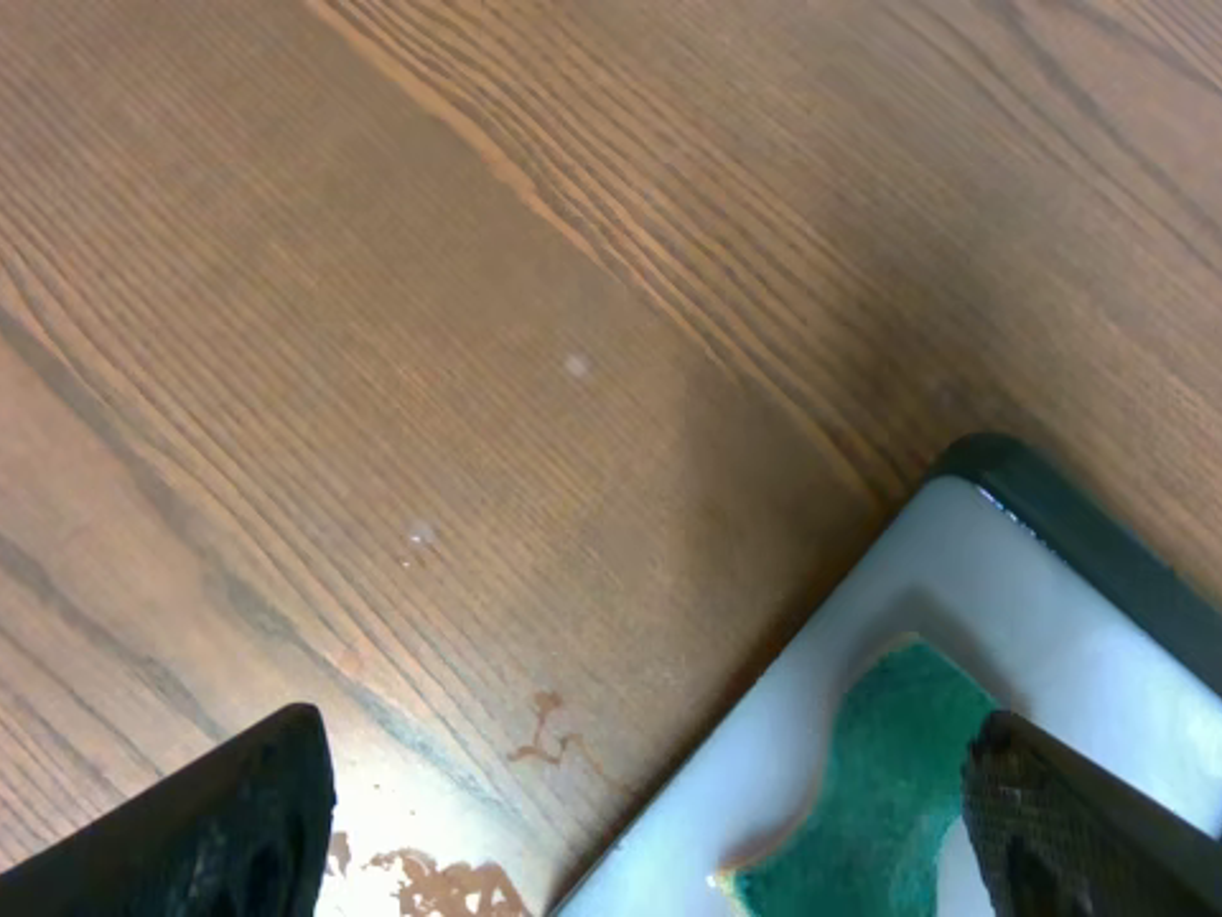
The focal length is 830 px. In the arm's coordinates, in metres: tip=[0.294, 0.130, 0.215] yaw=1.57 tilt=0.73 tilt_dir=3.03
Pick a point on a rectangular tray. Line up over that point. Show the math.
Rectangular tray: pixel (1154, 612)
Spot straight below the gripper: (590, 706)
Error right in the picture ≈ 0.218 m
Error up in the picture ≈ 0.036 m
Picture right, in the arm's axes = (cos(yaw), sin(yaw)) = (cos(1.57), sin(1.57)) = (0.001, 1.000)
Picture up, in the arm's axes = (-sin(yaw), cos(yaw)) = (-1.000, 0.001)
Move = error right * picture right + error up * picture up = 0.218 * (0.001, 1.000) + 0.036 * (-1.000, 0.001) = (-0.036, 0.218) m
New position = tip + move = (0.294, 0.130) + (-0.036, 0.218) = (0.258, 0.348) m
Distance to move = sqrt((-0.036)^2 + 0.218^2) = 0.221 m
Lined up already (within 0.02 m)? 0.221 >= 0.02, so no
